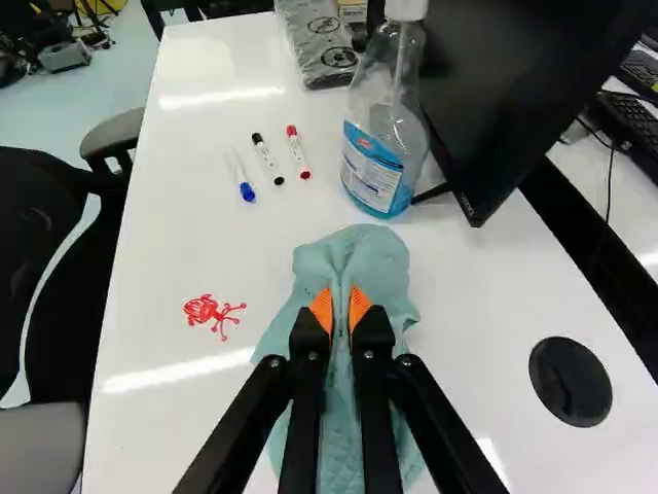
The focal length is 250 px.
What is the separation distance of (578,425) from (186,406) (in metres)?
0.397

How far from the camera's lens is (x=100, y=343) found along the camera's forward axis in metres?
0.280

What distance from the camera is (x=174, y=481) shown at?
220 millimetres

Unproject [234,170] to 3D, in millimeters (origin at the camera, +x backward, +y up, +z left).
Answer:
(-402, 142, 171)

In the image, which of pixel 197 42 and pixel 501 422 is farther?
pixel 197 42

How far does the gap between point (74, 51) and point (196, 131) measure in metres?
3.013

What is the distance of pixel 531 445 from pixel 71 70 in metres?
3.655

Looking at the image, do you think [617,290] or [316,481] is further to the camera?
[617,290]

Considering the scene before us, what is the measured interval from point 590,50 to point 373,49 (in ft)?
0.515

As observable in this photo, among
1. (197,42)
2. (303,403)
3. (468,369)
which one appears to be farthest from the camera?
(197,42)

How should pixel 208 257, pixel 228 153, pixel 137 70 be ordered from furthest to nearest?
pixel 137 70 → pixel 228 153 → pixel 208 257

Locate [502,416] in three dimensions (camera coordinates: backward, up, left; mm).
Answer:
(-245, -160, -164)

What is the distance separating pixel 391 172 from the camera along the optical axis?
10.92 inches

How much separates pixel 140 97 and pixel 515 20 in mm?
2538

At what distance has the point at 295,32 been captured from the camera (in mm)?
588

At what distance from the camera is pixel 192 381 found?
26.0 cm

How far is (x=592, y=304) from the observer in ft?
0.978

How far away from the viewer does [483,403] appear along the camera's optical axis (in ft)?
0.819

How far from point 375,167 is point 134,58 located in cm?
312.7

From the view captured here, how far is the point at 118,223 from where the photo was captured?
1.966 feet

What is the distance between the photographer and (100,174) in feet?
1.855

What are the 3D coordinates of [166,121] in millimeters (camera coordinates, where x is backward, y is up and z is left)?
(-465, 260, 332)

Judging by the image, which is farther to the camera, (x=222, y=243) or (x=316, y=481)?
(x=222, y=243)
